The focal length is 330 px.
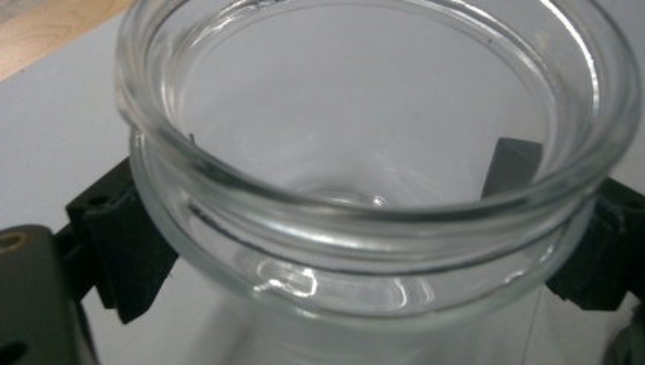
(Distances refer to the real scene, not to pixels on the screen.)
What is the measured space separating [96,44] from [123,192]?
195mm

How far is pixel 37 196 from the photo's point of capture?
152mm

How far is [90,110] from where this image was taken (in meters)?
0.182

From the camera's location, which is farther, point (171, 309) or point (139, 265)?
point (171, 309)

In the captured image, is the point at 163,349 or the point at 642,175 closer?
the point at 163,349

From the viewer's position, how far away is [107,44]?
212mm

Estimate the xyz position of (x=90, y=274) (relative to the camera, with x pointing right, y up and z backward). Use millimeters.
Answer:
(-49, -19, -69)

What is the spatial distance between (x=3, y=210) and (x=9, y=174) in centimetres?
2.1

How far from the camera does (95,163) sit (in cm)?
16.3

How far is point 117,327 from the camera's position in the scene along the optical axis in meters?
0.123

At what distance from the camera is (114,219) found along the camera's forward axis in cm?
6.8

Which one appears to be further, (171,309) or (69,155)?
(69,155)

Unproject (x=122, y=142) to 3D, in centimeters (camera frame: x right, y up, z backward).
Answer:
(-10.4, 2.1, -17.0)

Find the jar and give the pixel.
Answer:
(365, 183)

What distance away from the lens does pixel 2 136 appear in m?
0.171

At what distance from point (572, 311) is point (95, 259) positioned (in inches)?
6.40

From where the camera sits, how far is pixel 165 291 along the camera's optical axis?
0.131m

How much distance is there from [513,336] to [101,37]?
0.283 meters
